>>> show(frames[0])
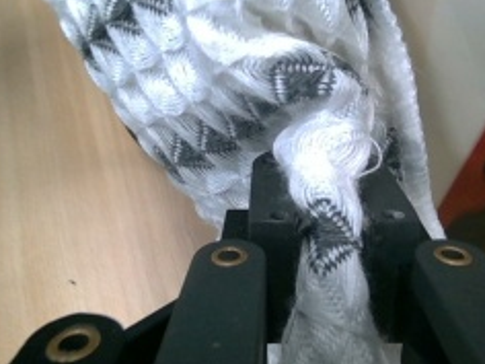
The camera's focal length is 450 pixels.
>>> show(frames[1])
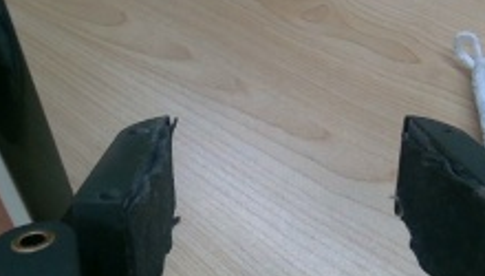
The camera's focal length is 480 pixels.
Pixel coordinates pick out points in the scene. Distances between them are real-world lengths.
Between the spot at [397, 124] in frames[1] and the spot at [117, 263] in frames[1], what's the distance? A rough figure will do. ~16 cm
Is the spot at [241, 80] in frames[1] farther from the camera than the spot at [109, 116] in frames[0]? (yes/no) no
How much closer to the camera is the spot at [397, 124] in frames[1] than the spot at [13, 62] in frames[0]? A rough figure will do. 11 cm
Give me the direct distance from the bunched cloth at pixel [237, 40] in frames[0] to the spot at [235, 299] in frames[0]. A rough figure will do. ~4 cm
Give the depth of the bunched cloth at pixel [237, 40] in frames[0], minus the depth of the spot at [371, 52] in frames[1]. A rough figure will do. -15 cm
